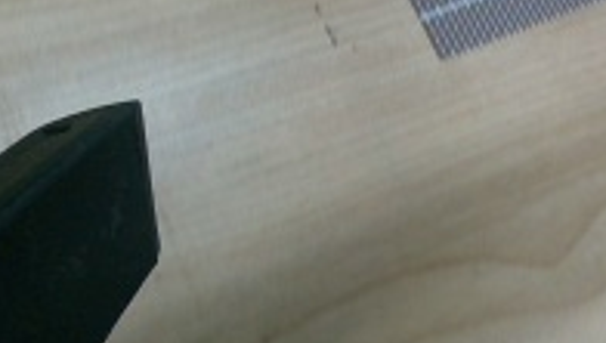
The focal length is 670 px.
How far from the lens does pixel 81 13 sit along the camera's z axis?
0.165 meters

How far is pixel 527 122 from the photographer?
0.159 m

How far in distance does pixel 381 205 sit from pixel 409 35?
4.4cm

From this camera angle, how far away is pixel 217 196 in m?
0.155

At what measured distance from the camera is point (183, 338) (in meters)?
0.148

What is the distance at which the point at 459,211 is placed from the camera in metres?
0.154

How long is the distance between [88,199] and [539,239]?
108 mm

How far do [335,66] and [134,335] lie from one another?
0.073 m

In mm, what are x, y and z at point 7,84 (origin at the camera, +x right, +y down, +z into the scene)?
(-64, -20, 161)

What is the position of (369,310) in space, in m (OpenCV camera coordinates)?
(0.015, 0.030, 0.149)

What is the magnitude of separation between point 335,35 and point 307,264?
55mm

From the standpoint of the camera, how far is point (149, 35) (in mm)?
164

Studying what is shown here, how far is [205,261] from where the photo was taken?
5.97 inches

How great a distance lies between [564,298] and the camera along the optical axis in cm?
14.9

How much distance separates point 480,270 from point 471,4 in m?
0.067

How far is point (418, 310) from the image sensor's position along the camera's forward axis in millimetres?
149

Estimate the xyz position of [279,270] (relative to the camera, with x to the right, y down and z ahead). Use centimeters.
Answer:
(-0.4, 2.1, 15.1)
